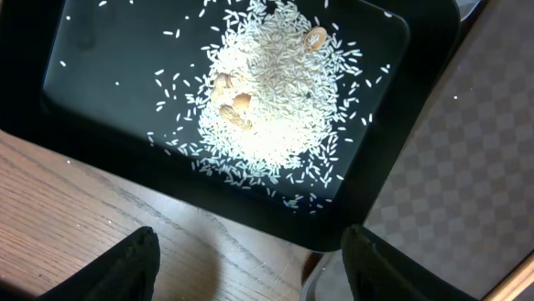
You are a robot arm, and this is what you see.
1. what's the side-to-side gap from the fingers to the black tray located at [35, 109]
left: 16.3 cm
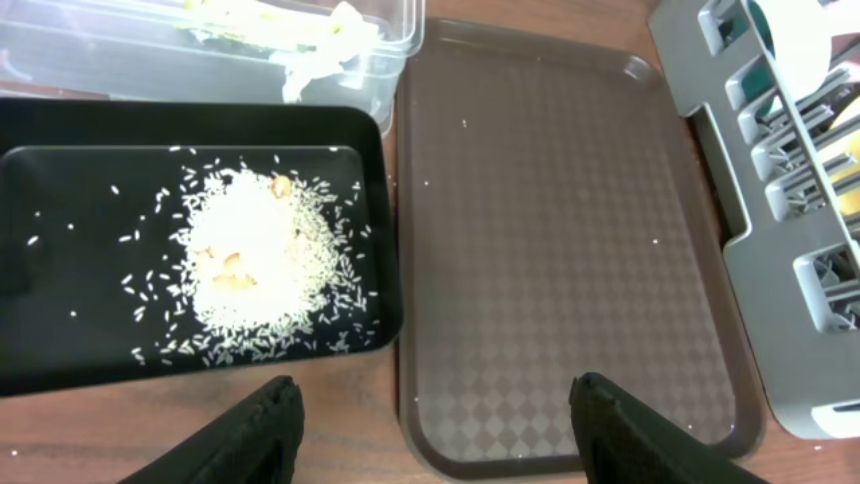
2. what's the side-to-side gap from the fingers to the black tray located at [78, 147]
left: 25.6 cm
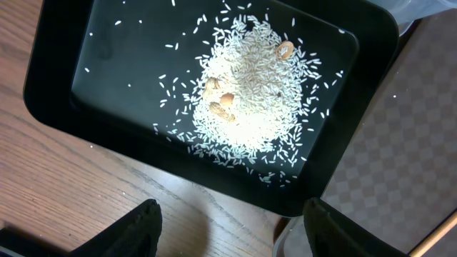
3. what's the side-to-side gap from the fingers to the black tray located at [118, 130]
left: 11.2 cm
